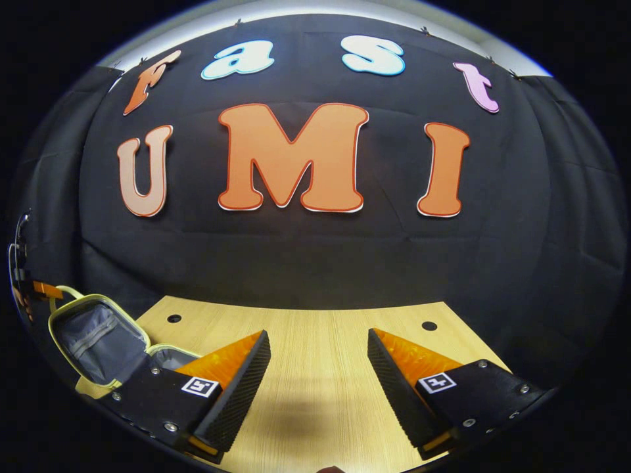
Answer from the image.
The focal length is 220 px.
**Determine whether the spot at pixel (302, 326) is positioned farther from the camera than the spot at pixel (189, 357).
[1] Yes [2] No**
[1]

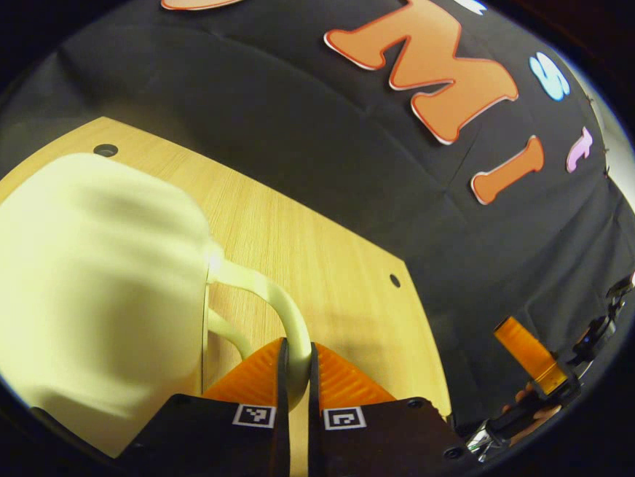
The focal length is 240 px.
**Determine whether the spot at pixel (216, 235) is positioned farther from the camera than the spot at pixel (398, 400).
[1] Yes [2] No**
[1]

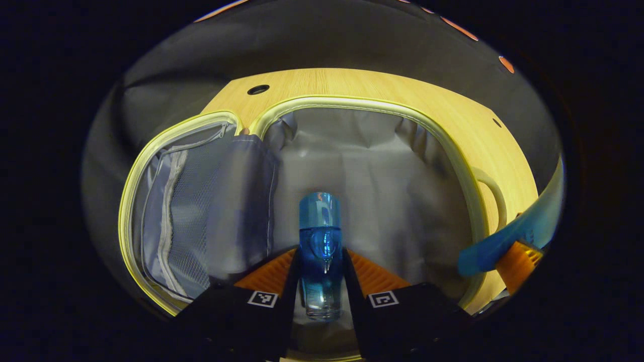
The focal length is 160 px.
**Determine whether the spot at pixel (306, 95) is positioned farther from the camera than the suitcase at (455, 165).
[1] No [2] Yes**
[2]

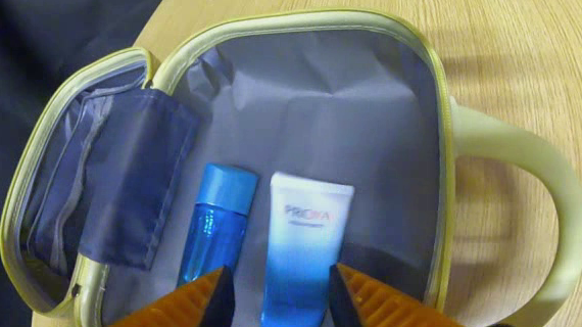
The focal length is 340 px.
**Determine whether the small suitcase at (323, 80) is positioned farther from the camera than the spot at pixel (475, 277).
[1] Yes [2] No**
[1]

